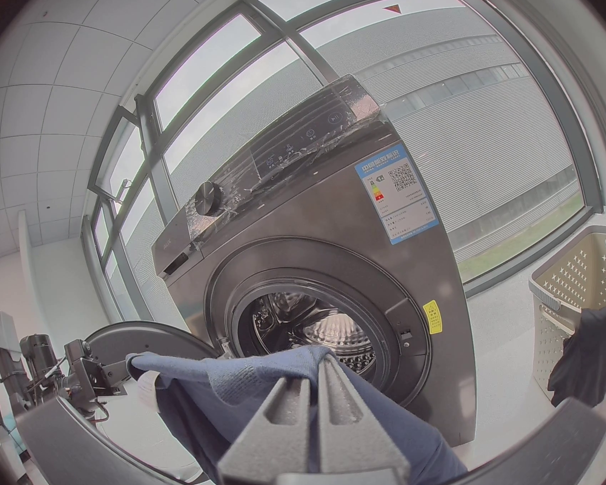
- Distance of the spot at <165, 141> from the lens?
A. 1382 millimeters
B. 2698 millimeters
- A.
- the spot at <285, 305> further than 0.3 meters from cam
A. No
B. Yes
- B.
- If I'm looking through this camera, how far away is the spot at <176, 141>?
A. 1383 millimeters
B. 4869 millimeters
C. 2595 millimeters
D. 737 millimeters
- A.
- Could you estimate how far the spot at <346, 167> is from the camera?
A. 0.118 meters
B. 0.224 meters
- B.
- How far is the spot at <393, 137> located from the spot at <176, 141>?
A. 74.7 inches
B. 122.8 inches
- A.
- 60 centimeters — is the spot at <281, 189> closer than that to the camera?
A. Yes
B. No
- A.
